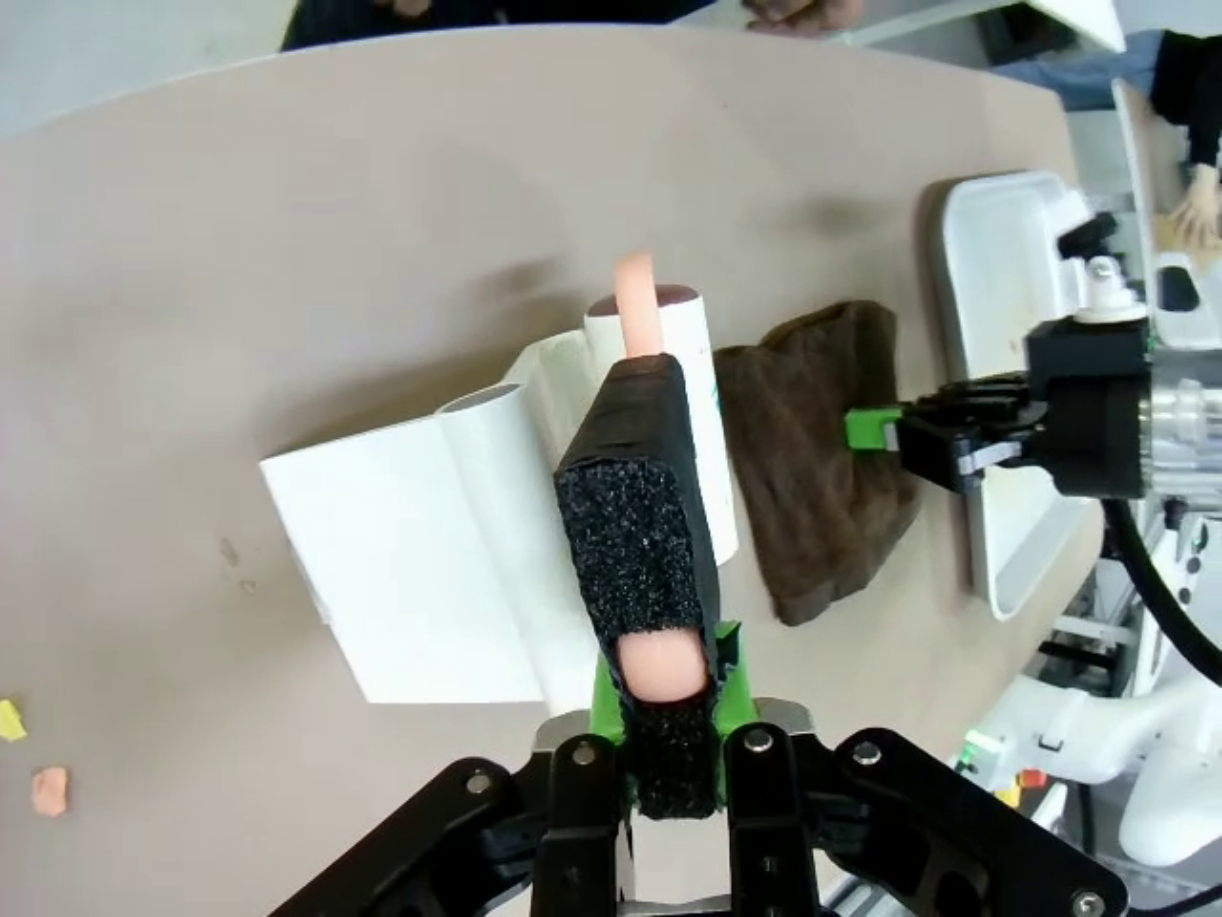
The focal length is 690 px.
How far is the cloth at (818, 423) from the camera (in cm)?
40.3
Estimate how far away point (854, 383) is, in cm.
39.4
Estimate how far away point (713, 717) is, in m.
0.111
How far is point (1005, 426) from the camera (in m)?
0.272
